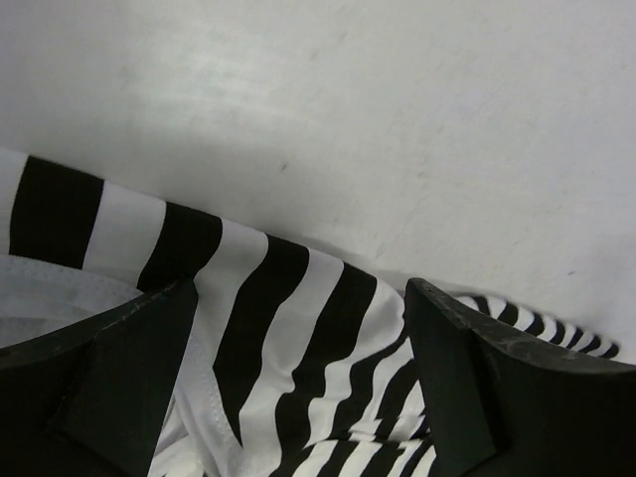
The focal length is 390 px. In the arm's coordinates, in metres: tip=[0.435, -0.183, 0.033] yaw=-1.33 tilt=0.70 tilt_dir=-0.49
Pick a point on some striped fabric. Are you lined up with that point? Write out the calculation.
Striped fabric: pixel (296, 383)
Spot straight below the gripper: (283, 274)
Error right in the picture ≈ 0.005 m
Error up in the picture ≈ -0.060 m
Picture right, in the arm's axes = (cos(yaw), sin(yaw)) = (cos(-1.33), sin(-1.33)) = (0.238, -0.971)
Picture up, in the arm's axes = (-sin(yaw), cos(yaw)) = (0.971, 0.238)
Move = error right × picture right + error up × picture up = 0.005 × (0.238, -0.971) + (-0.060) × (0.971, 0.238) = (-0.057, -0.019) m
Goal = tip + move = (0.435, -0.183) + (-0.057, -0.019) = (0.378, -0.202) m
Length of the move = √((-0.057)² + (-0.019)²) = 0.060 m
Lined up (within 0.02 m)? 0.060 ≥ 0.02, so no
